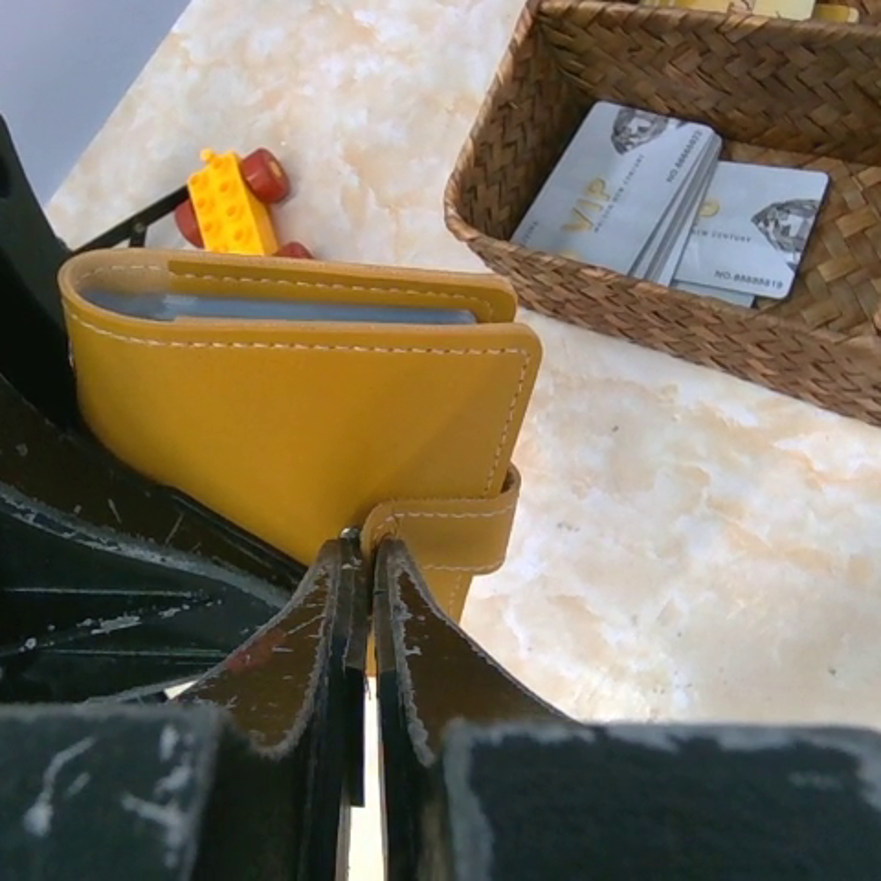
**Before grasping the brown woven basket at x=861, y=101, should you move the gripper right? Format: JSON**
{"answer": true}

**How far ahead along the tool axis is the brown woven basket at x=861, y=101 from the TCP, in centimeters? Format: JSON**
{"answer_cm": 18}

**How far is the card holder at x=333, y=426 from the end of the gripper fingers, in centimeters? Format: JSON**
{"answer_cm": 3}

